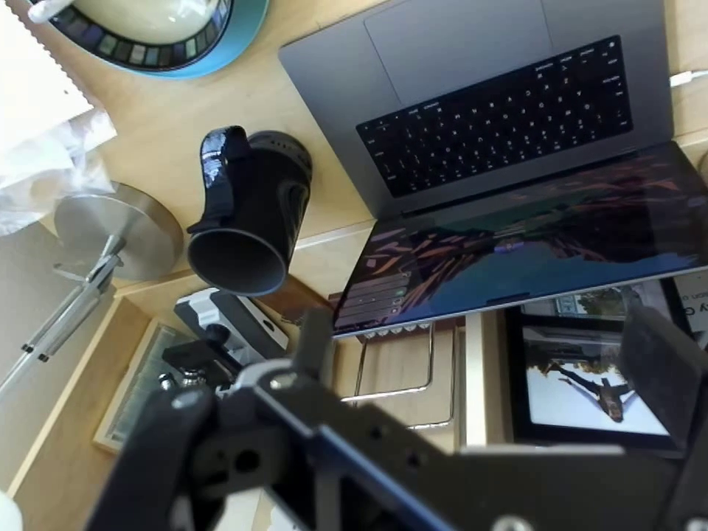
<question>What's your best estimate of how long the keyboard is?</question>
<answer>0.275 metres</answer>
